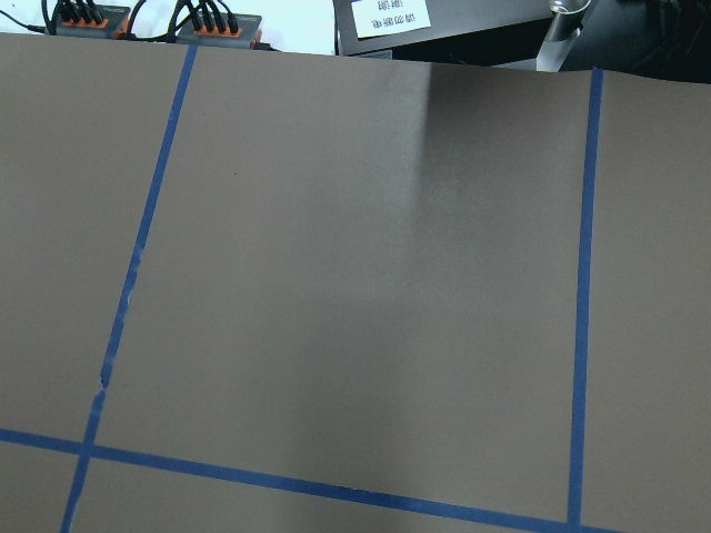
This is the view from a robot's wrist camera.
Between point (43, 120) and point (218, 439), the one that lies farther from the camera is point (43, 120).
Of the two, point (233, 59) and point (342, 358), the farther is point (233, 59).
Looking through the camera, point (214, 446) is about 43 centimeters away.
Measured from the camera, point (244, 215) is 48 centimeters away.
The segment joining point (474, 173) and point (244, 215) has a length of 22 centimeters.
